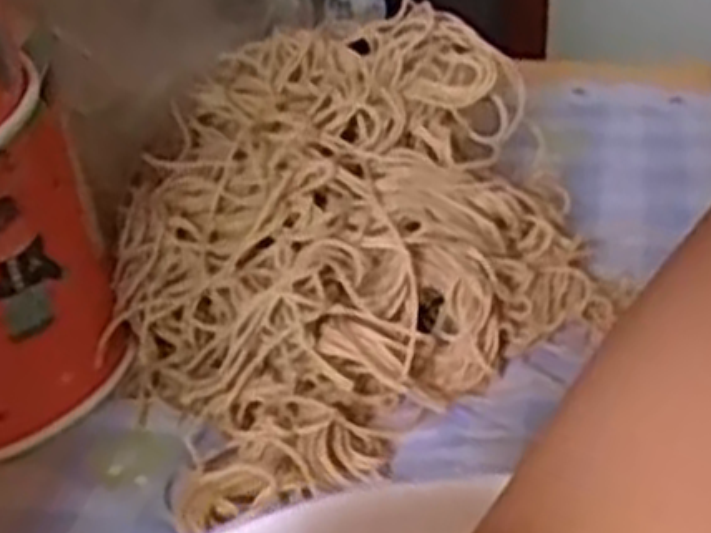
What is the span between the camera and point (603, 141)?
0.678 metres

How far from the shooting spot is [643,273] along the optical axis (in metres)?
0.578

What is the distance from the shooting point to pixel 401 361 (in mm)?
446

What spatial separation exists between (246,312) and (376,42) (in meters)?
0.142

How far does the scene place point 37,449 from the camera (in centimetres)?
46.0

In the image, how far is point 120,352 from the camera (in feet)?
1.598

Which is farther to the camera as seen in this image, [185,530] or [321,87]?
[321,87]

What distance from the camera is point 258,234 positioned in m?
0.465

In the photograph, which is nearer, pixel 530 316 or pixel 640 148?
pixel 530 316

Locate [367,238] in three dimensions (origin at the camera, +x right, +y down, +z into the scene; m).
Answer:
(0.004, -0.010, 0.456)

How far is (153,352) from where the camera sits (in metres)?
0.485

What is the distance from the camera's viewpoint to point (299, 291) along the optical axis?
43.7 cm

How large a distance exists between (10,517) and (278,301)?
11.5cm

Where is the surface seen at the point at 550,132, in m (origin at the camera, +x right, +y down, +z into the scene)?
(0.105, -0.073, 0.686)

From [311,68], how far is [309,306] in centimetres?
12.7

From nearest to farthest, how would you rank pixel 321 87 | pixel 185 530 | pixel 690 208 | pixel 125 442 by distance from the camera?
1. pixel 185 530
2. pixel 125 442
3. pixel 321 87
4. pixel 690 208

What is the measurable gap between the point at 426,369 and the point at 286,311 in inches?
2.57

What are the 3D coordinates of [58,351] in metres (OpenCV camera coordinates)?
(-0.108, 0.031, 0.464)

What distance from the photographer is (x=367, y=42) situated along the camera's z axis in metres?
0.522

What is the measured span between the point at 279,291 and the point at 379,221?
4.9 centimetres

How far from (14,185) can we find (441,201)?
0.154 meters

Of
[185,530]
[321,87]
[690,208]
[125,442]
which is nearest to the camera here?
[185,530]
